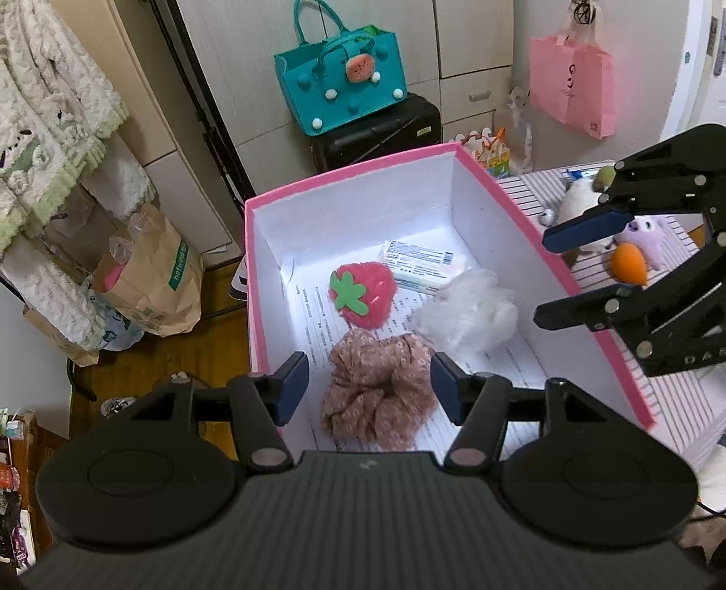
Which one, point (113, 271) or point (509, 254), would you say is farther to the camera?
point (113, 271)

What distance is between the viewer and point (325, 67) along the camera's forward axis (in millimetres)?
641

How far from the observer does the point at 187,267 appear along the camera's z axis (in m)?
0.931

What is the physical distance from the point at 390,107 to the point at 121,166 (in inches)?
30.72

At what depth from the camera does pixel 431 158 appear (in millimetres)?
294

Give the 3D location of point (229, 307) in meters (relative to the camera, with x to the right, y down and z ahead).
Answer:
(-0.479, 0.095, 1.123)

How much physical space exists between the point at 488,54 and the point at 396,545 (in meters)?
1.280

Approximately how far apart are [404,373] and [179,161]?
1.004 m

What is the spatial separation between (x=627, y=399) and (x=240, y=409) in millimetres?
202

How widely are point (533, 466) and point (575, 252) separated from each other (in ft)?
1.095

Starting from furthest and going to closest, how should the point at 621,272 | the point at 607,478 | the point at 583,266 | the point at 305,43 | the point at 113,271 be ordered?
the point at 113,271 → the point at 305,43 → the point at 583,266 → the point at 621,272 → the point at 607,478

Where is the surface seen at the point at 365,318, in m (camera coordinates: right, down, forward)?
(-0.001, 0.033, 0.288)

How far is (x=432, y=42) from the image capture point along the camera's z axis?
33.13 inches

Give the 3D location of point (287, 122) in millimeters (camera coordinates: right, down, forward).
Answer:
(-221, -445, 869)

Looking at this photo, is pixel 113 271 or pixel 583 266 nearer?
pixel 583 266

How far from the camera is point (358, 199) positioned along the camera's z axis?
0.310 meters

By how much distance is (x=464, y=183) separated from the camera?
0.977ft

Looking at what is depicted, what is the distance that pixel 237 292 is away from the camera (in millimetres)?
467

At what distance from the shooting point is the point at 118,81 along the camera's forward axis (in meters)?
0.622

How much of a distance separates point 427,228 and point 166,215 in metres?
1.017

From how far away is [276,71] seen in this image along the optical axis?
0.739 meters

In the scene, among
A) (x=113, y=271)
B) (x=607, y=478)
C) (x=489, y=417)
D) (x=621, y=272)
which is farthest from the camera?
(x=113, y=271)

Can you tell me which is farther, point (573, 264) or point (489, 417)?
point (573, 264)
